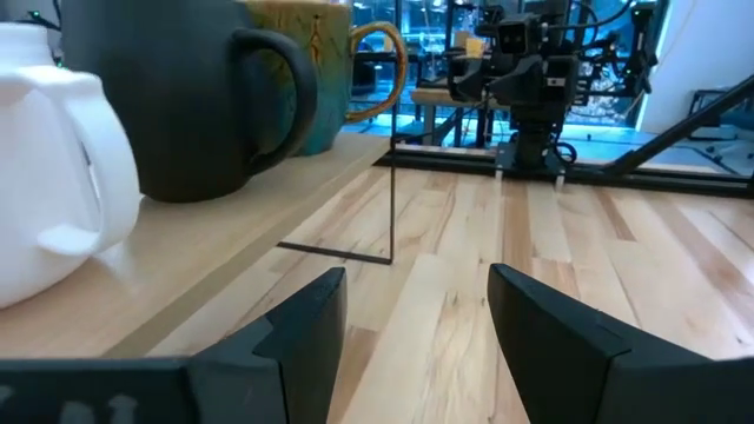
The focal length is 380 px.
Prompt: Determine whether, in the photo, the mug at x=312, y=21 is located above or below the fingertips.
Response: above

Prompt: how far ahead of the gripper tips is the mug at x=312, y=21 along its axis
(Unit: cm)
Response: 20.0 cm

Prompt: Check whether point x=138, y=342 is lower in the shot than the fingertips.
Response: yes

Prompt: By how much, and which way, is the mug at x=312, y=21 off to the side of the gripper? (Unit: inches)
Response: left: 2.3 in

